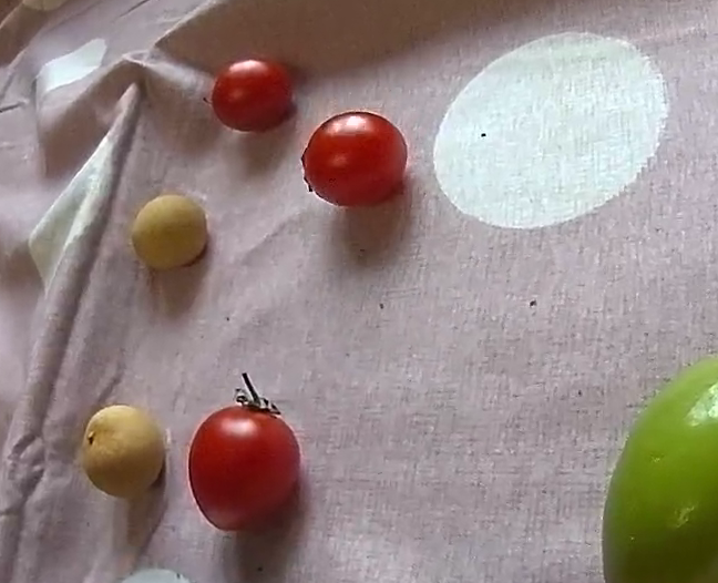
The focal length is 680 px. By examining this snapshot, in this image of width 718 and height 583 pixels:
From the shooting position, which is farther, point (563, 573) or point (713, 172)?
point (713, 172)

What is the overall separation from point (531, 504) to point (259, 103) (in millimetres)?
169

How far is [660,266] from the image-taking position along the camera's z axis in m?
0.141

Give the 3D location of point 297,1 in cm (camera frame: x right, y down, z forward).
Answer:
(-2.1, -11.0, 24.0)

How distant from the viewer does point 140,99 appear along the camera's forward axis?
0.868 ft

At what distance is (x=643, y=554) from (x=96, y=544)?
168 mm

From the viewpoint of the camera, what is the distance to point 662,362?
0.427 feet

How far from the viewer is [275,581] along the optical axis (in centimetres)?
15.6

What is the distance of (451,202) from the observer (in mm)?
186

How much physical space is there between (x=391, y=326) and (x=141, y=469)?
0.269ft

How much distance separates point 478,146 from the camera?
0.623 ft

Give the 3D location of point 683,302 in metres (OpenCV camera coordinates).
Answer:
(0.068, -0.001, 0.133)

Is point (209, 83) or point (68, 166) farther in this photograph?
point (68, 166)

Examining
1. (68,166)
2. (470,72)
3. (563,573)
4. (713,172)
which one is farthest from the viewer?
(68,166)

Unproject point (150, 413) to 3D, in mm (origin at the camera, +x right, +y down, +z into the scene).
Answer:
(-67, 38, 211)

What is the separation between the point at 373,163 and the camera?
0.186 m

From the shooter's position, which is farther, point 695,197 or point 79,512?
point 79,512

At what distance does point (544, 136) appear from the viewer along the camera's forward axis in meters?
0.179

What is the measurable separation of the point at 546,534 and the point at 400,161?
10.9 cm

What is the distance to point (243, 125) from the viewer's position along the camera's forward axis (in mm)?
245

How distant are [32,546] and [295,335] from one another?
105 millimetres

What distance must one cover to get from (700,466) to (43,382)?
7.60 inches

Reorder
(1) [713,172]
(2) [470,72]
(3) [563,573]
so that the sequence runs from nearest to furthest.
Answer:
(3) [563,573] → (1) [713,172] → (2) [470,72]
